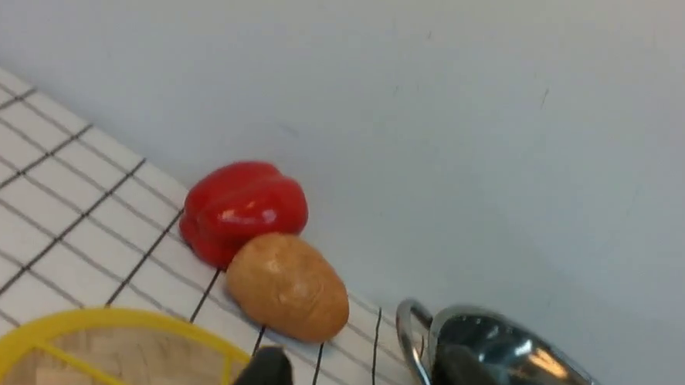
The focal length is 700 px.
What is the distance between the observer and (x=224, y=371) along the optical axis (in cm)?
38.4

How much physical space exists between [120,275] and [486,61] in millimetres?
309

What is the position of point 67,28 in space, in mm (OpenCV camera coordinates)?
(-204, -122, 529)

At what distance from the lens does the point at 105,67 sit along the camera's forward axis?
541mm

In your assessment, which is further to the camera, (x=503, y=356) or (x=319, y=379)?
(x=503, y=356)

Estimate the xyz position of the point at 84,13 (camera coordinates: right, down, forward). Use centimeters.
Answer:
(-19.0, -13.2, 52.5)

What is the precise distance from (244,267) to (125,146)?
174mm

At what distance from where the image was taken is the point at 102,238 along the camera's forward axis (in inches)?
17.57

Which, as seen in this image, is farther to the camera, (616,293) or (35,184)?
(616,293)

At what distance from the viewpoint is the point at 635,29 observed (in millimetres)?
529

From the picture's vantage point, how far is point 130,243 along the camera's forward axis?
0.460 metres

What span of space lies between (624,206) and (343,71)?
0.865 feet

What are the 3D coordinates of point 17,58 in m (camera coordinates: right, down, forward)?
(-0.245, -0.101, 0.538)

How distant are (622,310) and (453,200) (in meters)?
0.194

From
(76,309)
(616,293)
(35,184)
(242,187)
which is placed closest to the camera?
(76,309)

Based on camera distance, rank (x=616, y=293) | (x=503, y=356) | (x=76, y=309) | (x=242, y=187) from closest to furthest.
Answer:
(x=76, y=309)
(x=242, y=187)
(x=503, y=356)
(x=616, y=293)

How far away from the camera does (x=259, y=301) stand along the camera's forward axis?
45.6 centimetres

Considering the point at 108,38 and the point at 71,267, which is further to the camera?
the point at 108,38

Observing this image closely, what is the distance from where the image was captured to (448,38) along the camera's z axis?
531 millimetres

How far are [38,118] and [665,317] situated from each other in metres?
0.553

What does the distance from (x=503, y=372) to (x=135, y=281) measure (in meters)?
0.301

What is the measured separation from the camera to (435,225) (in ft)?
1.946

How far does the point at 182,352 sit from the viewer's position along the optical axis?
37.8 centimetres
